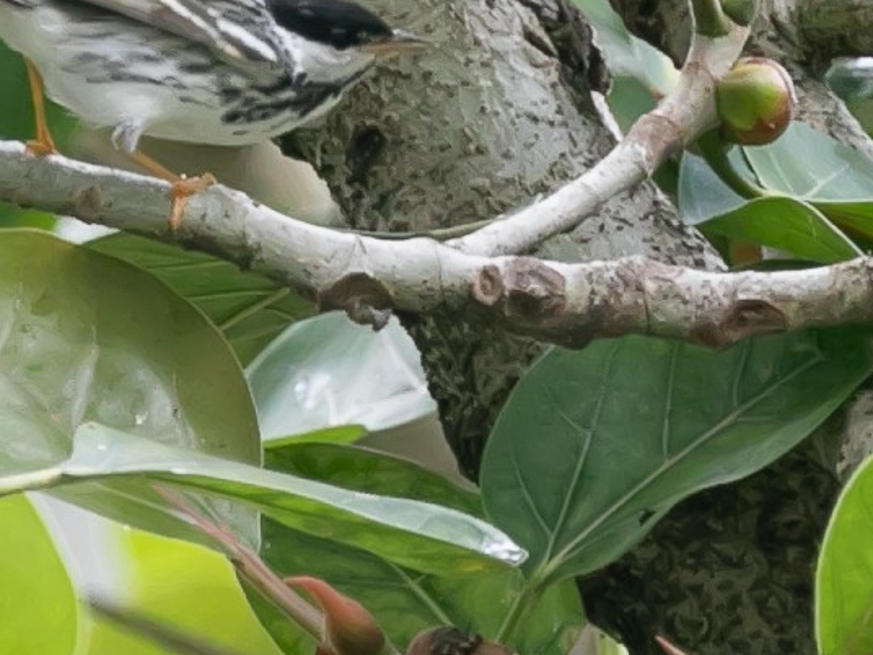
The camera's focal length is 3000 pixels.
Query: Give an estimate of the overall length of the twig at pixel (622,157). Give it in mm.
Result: about 70 mm
